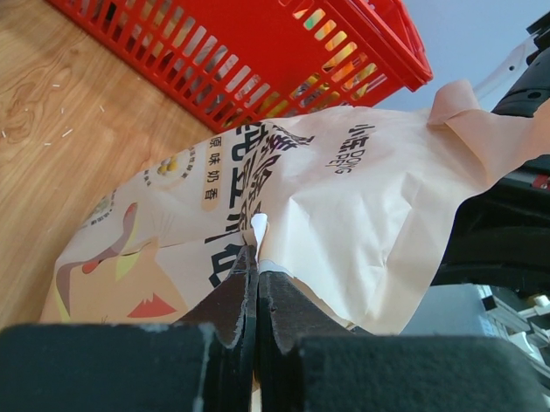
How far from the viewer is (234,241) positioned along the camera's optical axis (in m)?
0.162

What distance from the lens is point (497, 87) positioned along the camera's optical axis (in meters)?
0.455

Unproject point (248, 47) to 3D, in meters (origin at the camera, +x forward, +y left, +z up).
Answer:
(0.411, 0.029, 0.172)

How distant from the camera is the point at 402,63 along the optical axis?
387 millimetres

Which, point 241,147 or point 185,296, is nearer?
point 185,296

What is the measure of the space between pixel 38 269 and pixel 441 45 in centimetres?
74.1

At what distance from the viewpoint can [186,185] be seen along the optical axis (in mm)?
213

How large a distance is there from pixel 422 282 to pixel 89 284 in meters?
0.170

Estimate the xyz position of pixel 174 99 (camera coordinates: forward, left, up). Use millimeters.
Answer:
(490, 132, 139)

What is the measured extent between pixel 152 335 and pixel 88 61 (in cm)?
47.6

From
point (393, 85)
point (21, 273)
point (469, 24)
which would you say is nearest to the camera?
point (21, 273)

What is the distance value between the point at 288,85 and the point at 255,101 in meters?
0.050

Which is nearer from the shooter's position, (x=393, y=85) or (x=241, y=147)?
(x=241, y=147)

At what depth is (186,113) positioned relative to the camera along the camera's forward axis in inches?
19.55

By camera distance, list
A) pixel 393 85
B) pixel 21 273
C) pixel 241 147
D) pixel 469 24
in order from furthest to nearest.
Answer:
pixel 469 24, pixel 393 85, pixel 21 273, pixel 241 147

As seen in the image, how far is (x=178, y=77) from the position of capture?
0.456 m

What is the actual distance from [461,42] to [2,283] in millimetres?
781

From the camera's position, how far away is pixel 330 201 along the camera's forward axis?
0.134 metres

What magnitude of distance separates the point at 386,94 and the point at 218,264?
1.097 feet

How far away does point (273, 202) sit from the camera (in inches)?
5.34

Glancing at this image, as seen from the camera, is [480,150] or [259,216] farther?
[480,150]

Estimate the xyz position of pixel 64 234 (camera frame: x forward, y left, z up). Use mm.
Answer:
(302, 173, -23)

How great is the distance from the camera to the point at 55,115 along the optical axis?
0.358 m
